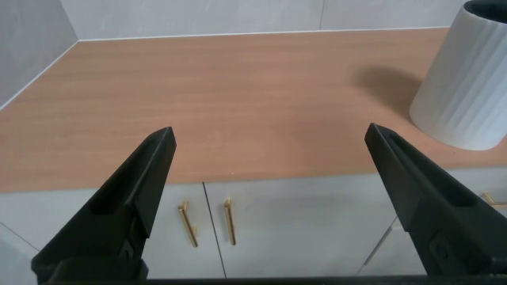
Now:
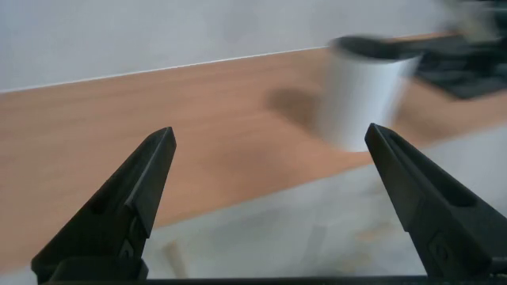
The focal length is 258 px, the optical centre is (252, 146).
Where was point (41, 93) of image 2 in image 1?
[137, 43]
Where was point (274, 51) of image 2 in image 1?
[371, 28]
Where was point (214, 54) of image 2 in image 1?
[303, 23]
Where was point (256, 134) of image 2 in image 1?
[337, 109]
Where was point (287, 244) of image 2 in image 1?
[345, 239]
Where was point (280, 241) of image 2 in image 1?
[338, 233]
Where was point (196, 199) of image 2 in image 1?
[261, 163]
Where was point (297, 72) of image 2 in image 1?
[396, 52]
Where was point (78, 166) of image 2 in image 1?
[155, 110]
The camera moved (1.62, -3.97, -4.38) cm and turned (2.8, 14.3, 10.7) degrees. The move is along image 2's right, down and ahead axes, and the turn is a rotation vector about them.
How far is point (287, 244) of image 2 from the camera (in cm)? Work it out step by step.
Same point in image 1: (345, 239)
Lens distortion: small
Corrected for the turn = (345, 239) rotated by (-2.8, -14.3, -10.7) degrees = (294, 235)
Parallax in y = 235 - 244 = -9 px, too small to triangulate
Depth by eye ≈ 72.4 cm
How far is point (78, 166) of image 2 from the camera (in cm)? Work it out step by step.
Same point in image 1: (155, 110)
Lens distortion: small
Corrected for the turn = (155, 110) rotated by (-2.8, -14.3, -10.7) degrees = (68, 146)
Parallax in y = 146 - 166 = -20 px
Pixels from centre = 146 - 146 = 0 px
Depth = (focal length * move down - pixels from centre * move ahead) / parallax = (258 * (-3.97) - 0 * (-4.38)) / (-20) = (-1024.26 - 0) / (-20) = -1024.26 / (-20) = 51.2 cm
